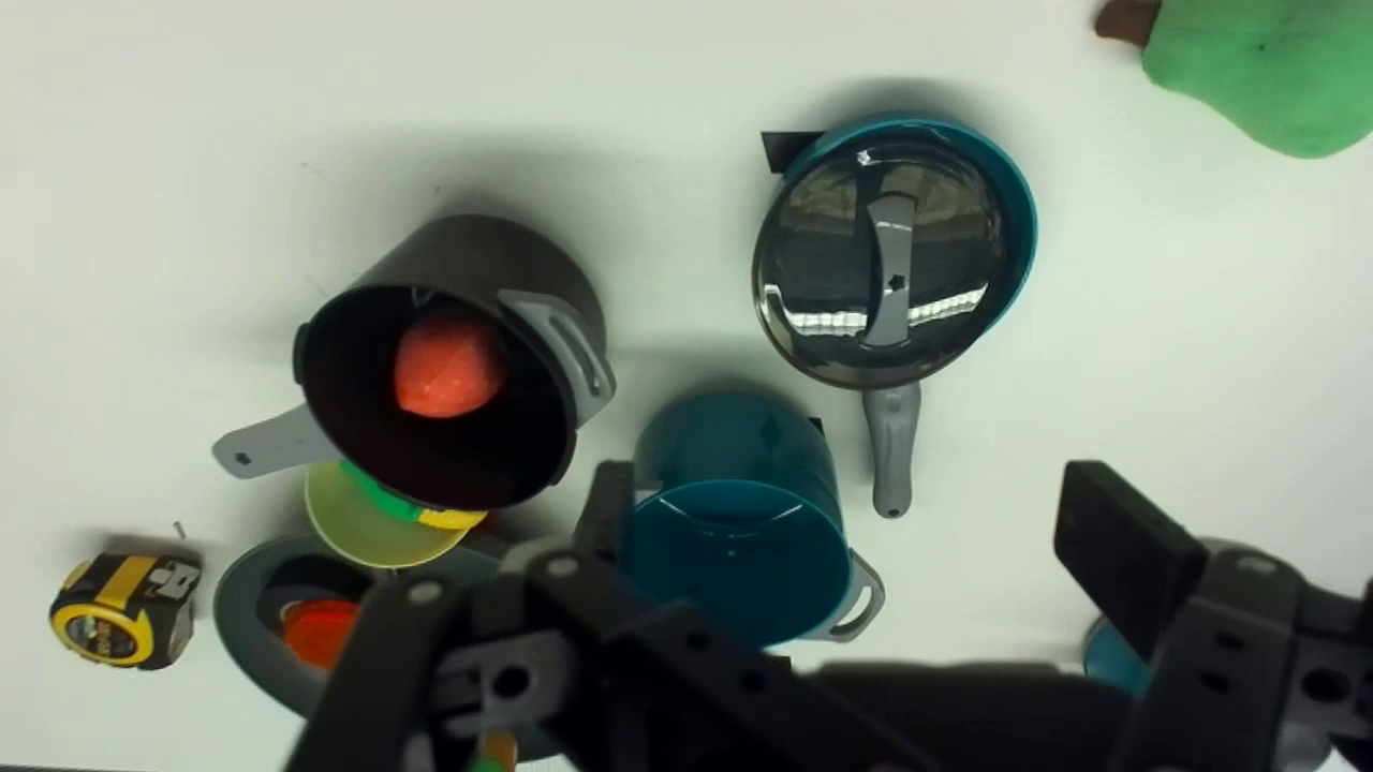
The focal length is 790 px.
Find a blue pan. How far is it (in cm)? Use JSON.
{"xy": [1022, 219], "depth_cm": 31.9}
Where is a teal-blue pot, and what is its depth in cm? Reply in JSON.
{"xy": [740, 450], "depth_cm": 36.8}
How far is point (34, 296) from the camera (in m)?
0.399
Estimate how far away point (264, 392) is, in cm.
42.9
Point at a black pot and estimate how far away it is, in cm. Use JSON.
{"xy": [483, 252], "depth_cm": 31.7}
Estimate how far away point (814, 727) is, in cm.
7.6
